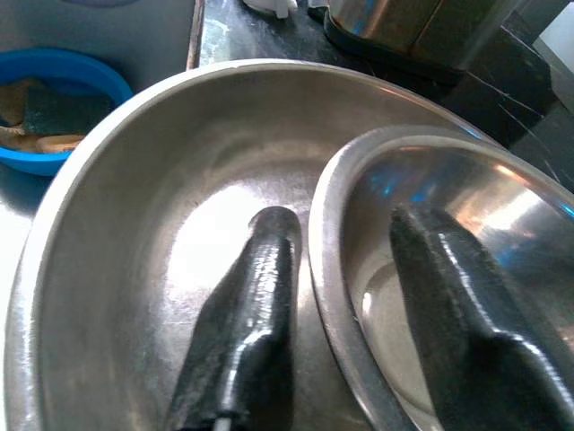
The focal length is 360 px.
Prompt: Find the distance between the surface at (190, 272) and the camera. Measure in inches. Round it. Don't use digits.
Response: Five inches.

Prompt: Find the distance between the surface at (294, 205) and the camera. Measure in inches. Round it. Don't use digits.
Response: Six inches.

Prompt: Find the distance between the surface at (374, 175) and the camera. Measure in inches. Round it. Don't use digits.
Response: Five inches.

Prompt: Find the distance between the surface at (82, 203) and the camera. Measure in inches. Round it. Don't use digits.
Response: Four inches.

